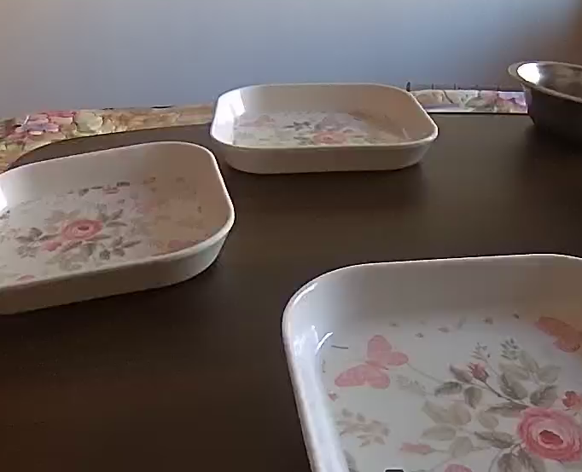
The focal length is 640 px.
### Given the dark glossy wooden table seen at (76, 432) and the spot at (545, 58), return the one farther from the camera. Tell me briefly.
The spot at (545, 58), by depth.

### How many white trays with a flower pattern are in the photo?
There are three white flower-patterned trays.

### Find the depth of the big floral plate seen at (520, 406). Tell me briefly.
Somewhere near 18.7cm.

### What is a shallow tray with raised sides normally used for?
Holding or serving items

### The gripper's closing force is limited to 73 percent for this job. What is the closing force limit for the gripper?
73 percent

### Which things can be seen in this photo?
Floral white trays, part of a shiny metal bowl, a dark tabletop and some floral-patterned material behind it are in view.

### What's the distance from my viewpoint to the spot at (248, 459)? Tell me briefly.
Around 18.9cm.

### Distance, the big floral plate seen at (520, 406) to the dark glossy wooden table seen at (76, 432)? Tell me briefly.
Roughly 14.7cm in a straight line.

